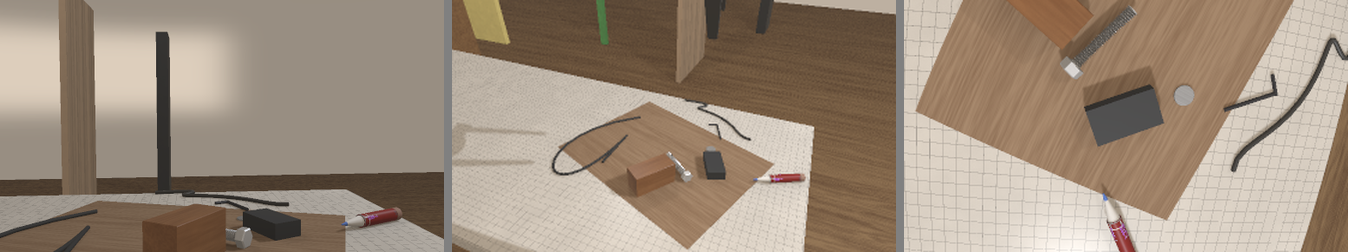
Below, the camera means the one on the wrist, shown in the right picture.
> distance from camera to the block located at [1124, 114]? Tell me briefly.
That's 417 mm.
> how far away is the hex key located at [1256, 98] from the camera in this shot
Tell me briefly.
Estimated at 450 mm.
> Guess how far the bolt located at [1096, 43] is from the lens. Tell me briefly.
About 399 mm.
> If I'm looking through this camera, how far away is the marker located at [1121, 238]? Tell me briefly.
About 457 mm.
